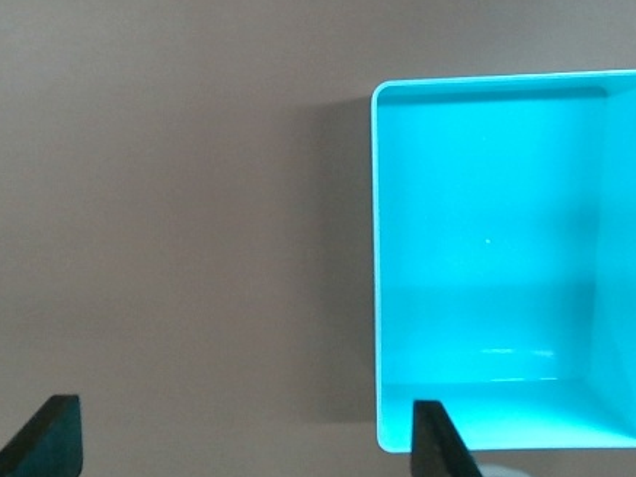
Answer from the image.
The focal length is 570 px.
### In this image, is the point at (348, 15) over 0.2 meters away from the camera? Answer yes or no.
yes

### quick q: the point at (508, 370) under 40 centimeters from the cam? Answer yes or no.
no

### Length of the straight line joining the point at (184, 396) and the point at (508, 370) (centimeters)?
34.1

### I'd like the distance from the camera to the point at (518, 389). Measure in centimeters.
59.6

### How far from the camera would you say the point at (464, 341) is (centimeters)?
59.3

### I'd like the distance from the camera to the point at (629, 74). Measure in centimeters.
41.8

